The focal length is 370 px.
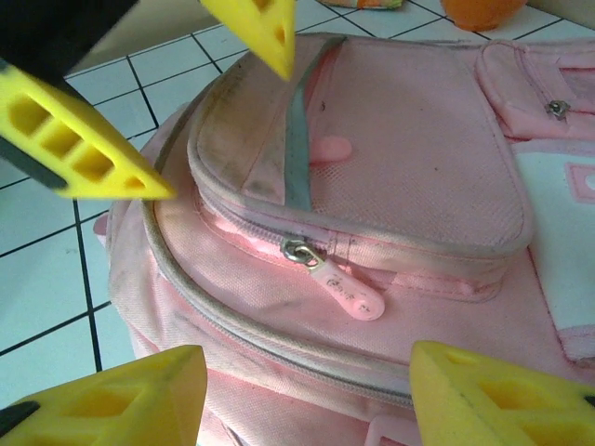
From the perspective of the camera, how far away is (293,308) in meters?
0.140

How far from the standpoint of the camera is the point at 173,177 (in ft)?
0.557

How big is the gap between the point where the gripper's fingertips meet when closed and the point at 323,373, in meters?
0.048

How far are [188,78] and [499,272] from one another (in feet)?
1.465

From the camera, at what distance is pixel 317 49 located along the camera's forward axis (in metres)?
0.232

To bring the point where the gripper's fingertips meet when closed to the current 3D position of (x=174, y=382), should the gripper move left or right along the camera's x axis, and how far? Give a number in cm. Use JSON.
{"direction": "left", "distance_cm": 2.7}

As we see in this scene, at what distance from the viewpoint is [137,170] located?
133mm

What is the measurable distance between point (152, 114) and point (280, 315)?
0.374 m

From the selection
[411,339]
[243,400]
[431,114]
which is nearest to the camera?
[411,339]

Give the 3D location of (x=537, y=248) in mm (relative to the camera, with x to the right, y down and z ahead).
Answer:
(109, 10, 165)

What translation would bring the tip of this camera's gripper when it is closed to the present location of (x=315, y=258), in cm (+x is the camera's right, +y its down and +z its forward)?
(0.5, -2.3, 4.0)

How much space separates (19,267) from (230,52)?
36.4cm

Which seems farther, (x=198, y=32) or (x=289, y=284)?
(x=198, y=32)

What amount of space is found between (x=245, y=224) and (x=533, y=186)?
0.150 m

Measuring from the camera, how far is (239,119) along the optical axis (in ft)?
0.551

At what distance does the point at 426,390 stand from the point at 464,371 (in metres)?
0.012

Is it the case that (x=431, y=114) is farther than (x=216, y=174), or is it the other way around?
(x=431, y=114)

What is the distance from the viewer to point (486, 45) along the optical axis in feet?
0.901

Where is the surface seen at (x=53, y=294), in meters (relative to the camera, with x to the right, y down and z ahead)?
(-0.192, 0.053, 0.287)

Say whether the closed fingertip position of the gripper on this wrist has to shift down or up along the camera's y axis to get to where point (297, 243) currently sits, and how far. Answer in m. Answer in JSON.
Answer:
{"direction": "up", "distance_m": 0.028}

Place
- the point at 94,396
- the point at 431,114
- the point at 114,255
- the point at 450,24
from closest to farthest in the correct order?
the point at 94,396, the point at 114,255, the point at 431,114, the point at 450,24

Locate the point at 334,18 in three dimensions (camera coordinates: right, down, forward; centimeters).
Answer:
(5.4, -30.3, 52.8)

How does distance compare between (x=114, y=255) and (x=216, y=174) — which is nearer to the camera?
(x=216, y=174)

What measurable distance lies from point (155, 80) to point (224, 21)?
368 mm

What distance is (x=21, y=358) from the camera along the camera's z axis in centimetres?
25.7

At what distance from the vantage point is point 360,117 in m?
0.200

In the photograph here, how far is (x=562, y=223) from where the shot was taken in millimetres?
172
